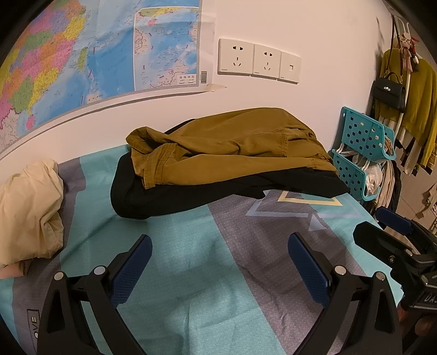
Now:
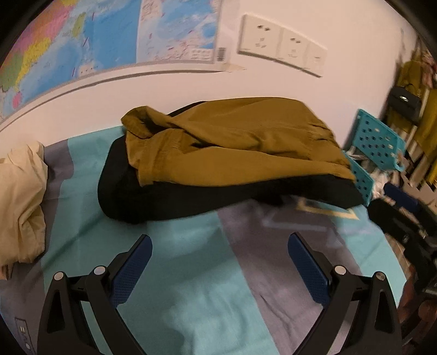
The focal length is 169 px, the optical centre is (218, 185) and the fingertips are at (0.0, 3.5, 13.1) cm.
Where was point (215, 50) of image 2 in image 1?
[198, 74]
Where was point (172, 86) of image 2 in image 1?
[166, 108]
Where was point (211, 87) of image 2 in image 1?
[199, 106]
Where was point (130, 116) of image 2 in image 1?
[133, 136]
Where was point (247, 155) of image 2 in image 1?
[229, 158]
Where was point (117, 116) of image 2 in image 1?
[122, 136]
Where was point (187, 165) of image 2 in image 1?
[181, 170]
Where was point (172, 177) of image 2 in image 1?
[170, 180]
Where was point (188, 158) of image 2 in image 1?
[181, 164]
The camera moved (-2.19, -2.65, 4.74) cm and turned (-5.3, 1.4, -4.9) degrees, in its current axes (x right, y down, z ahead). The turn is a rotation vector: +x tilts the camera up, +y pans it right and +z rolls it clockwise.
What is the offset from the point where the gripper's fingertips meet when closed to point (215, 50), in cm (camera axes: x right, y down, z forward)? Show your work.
Match in image 1: (198, 74)
Lens distortion: too large to triangulate
Estimated depth ≈ 21.1 cm
Right of the camera ≈ -0.5 cm
Down from the camera ≈ -22.2 cm
From the fingertips = (right, down, depth) − fingertips = (-0.5, -22.2, 21.1) − (0.0, 3.5, 13.1) = (-0.5, -25.7, 8.0) cm
If I closed now, would that point be between the fingertips? no
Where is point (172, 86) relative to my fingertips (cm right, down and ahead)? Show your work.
Match in image 1: (166, 108)
Lens distortion: too large to triangulate
Estimated depth ≈ 24.1 cm
Right of the camera ≈ -7.8 cm
Down from the camera ≈ -16.6 cm
From the fingertips = (right, down, depth) − fingertips = (-7.8, -16.6, 24.1) − (0.0, 3.5, 13.1) = (-7.8, -20.1, 11.0) cm
If I closed now, would that point be between the fingertips? no
